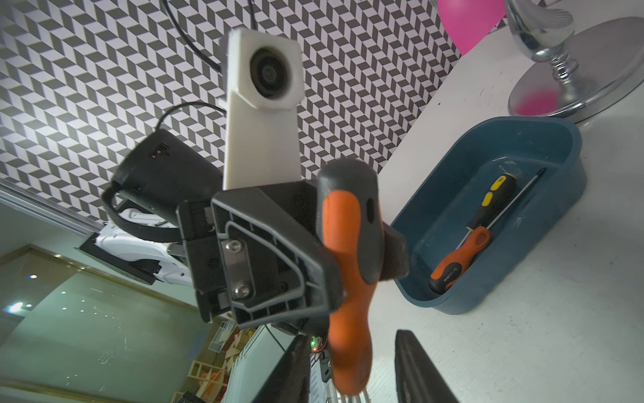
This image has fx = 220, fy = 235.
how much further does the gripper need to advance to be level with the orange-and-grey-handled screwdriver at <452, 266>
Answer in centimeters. 16.3 cm
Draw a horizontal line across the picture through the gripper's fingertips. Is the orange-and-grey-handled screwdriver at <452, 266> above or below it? Above
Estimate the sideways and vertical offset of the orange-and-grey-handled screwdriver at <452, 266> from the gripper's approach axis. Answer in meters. Right by 0.138 m; down by 0.097 m
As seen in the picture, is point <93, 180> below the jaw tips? No
